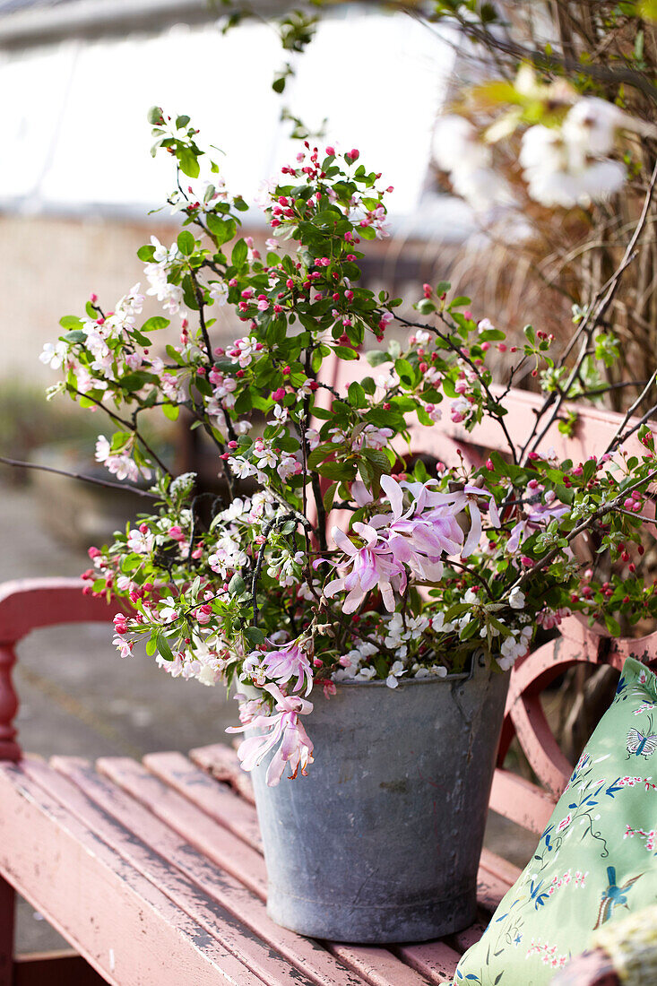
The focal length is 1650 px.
Does the galvanised metal bucket near (384, 810) measure less than 0.5 m from side to side?
=> yep
Tell me how far into the scene the galvanised metal bucket near (384, 810) sits, measured from the camera. (Unit: m) Roughly is fine.
=> 1.7
